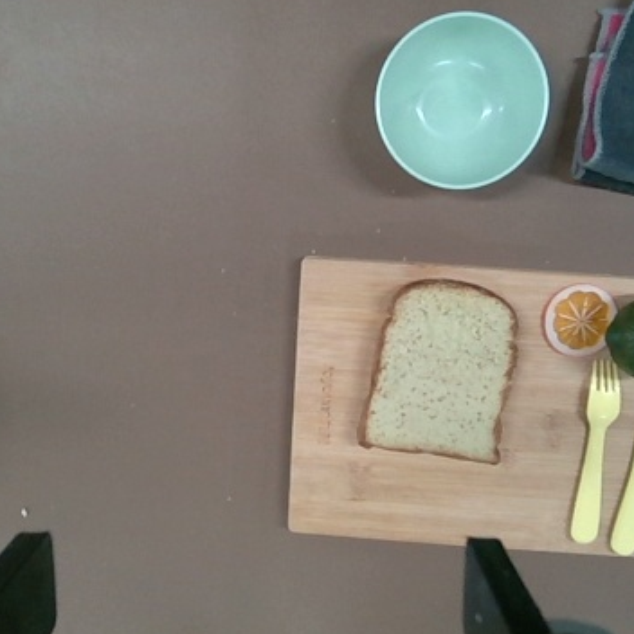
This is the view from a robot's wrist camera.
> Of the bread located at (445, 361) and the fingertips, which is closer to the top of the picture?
The bread located at (445, 361)
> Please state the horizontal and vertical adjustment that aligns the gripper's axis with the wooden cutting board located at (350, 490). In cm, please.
4.7cm to the right, 15.2cm down
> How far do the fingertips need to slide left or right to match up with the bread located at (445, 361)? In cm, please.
11.9cm to the right
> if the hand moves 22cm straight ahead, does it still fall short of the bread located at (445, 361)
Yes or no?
Yes
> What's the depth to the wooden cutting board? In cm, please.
~59.5cm
